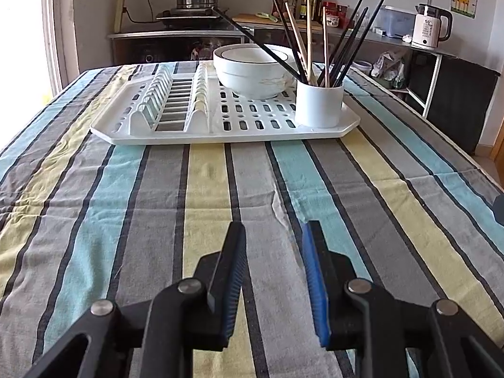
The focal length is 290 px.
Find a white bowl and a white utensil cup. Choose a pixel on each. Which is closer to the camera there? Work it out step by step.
White bowl: pixel (246, 68), depth ≈ 43.6 cm
White utensil cup: pixel (317, 105), depth ≈ 39.3 cm
Compare the depths: 39.3 < 43.6
Answer: white utensil cup
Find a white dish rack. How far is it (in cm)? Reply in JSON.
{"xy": [166, 107], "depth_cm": 45.0}
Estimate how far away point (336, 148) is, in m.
0.390
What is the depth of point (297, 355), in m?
0.154
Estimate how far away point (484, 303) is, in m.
0.179
